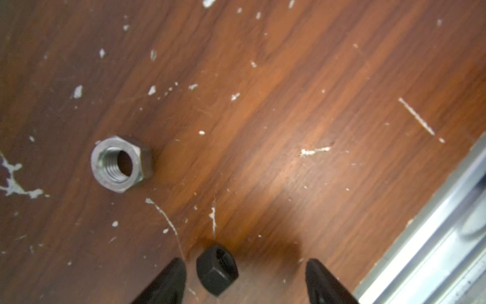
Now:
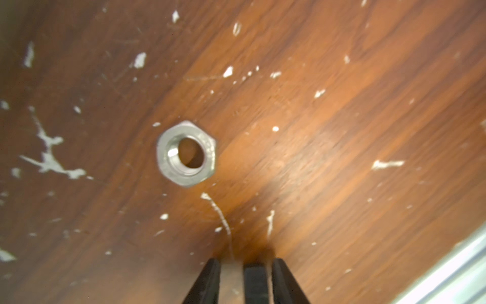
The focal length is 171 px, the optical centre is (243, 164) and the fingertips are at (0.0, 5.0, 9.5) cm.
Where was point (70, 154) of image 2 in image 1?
[29, 177]
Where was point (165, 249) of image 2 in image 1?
[120, 255]
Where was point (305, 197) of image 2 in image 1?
[241, 191]
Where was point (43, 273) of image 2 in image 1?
[15, 288]
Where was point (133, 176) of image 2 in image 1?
[83, 190]
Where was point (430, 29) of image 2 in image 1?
[324, 27]
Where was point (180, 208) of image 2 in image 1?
[128, 214]
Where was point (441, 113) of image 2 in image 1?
[355, 97]
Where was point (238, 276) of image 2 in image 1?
[193, 275]
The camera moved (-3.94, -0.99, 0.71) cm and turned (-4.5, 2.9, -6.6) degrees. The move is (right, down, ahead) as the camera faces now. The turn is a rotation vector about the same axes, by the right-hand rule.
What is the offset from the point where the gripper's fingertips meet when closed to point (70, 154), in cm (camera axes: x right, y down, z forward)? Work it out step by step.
In image 1: (29, 177)
Lens distortion: small
With the camera's turn undone = (29, 177) rotated by (4.5, -2.9, 6.6) degrees = (5, 137)
Disparity in x = 5 - 70 = -65 px
Pixels from centre = 5 - 243 = -238 px
Depth = (focal length * move right - pixels from centre * move ahead) / disparity = (171 * (-3.94) - (-238) * 0.71) / (-65) = (-673.74 - (-168.98)) / (-65) = -504.76 / (-65) = 7.8 cm
Right of the camera = (x - centre x) * depth / focal length = (70 - 243) * 7.8 / 171 = -7.9 cm
Down from the camera = (y - centre y) * depth / focal length = (154 - 164) * 7.8 / 171 = -0.5 cm
Offset = (right, down, depth) - fingertips = (-7.9, -0.5, 7.8) - (0.0, 5.0, 9.5) = (-7.9, -5.5, -1.7) cm
Would closing now pinch that exact spot? no
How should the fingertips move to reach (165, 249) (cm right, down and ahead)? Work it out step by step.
In image 1: (120, 255)
Lens distortion: small
With the camera's turn undone = (120, 255) rotated by (4.5, -2.9, 6.6) degrees = (102, 227)
Disparity in x = 102 - 165 = -63 px
Pixels from centre = 102 - 243 = -141 px
Depth = (focal length * move right - pixels from centre * move ahead) / disparity = (171 * (-3.94) - (-141) * 0.71) / (-63) = (-673.74 - (-100.11)) / (-63) = -573.63 / (-63) = 9.1 cm
Right of the camera ≈ -4.2 cm
Down from the camera ≈ 4.2 cm
Offset = (right, down, depth) - fingertips = (-4.2, 4.2, 9.1) - (0.0, 5.0, 9.5) = (-4.2, -0.8, -0.4) cm
Would closing now pinch that exact spot? maybe
